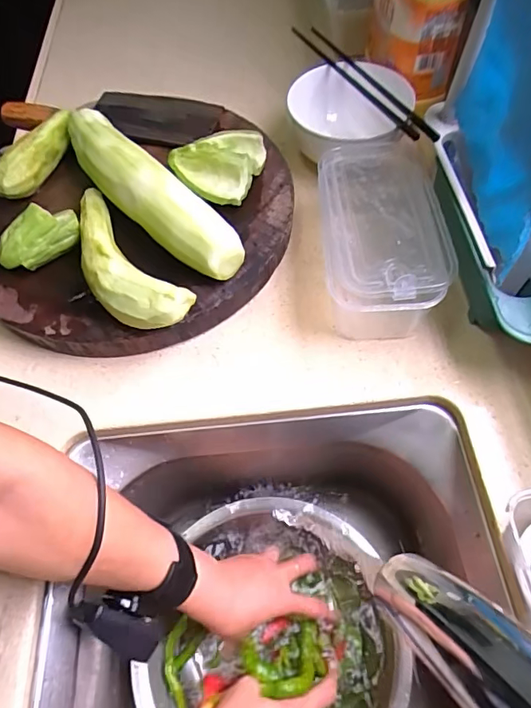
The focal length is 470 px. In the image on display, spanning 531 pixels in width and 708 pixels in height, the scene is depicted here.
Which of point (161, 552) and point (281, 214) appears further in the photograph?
point (281, 214)

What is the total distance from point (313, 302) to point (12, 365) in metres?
0.31

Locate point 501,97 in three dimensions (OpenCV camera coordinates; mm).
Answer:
(200, -217, 394)

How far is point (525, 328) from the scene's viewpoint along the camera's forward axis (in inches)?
15.20

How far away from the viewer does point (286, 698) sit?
16.53 inches

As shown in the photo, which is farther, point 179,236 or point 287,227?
point 287,227

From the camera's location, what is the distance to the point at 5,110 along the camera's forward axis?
1.831 feet

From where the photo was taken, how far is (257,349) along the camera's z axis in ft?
1.55

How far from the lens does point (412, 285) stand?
401 millimetres

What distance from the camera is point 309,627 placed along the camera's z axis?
474mm

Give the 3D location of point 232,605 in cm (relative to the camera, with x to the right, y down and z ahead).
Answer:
(-3.0, 23.0, 42.6)

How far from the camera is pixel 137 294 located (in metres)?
0.41

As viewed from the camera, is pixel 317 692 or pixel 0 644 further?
pixel 317 692

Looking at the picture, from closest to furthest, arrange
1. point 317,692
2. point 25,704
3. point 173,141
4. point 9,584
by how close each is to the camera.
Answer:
point 25,704, point 9,584, point 317,692, point 173,141

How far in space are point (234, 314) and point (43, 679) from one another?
1.139 feet

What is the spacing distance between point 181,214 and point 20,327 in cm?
19.6

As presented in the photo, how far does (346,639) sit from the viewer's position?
1.556 ft

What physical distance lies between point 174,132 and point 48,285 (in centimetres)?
25.0

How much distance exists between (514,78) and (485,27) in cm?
9.0

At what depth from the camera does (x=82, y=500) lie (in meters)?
0.32

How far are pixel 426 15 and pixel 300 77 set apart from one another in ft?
0.52

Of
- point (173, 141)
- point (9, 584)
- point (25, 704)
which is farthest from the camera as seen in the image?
point (173, 141)

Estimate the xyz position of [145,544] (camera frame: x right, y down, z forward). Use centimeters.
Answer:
(-9.3, 14.7, 35.9)
